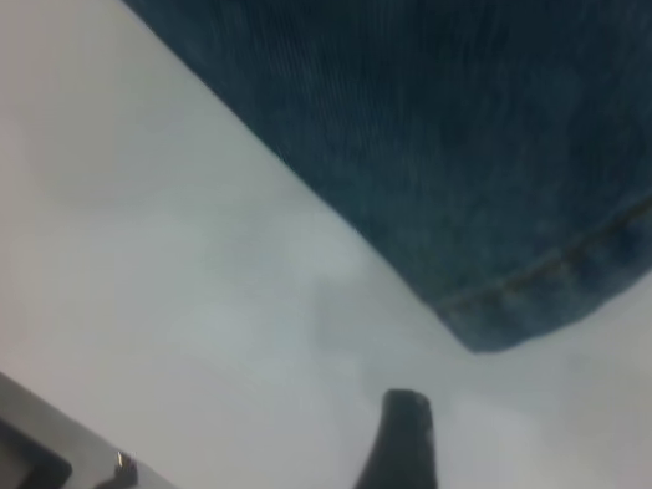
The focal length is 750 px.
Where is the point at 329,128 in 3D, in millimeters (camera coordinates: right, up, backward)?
(1, 28, -183)

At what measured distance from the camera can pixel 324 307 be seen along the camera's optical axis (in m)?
0.204

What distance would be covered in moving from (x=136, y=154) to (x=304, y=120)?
0.046m

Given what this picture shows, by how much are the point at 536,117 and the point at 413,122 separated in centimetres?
2.9

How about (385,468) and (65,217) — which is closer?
(385,468)

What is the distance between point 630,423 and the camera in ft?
0.673

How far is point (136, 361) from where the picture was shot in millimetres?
215

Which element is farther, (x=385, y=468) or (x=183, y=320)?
(x=183, y=320)

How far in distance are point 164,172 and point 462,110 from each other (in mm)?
77

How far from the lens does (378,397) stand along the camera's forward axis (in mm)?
210

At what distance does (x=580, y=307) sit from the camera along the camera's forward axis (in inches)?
7.55

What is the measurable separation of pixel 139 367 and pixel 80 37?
0.090 m

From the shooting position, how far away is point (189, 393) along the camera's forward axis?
0.709 feet

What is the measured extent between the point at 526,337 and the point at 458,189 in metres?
0.044

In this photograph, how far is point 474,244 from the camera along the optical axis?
0.619ft

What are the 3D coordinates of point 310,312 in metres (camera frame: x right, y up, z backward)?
(-0.004, -0.019, -0.205)

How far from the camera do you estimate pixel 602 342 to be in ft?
0.652

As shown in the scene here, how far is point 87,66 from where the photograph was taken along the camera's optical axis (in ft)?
0.628

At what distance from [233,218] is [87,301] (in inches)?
1.90

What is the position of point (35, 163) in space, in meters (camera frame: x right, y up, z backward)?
(-0.075, 0.021, -0.200)
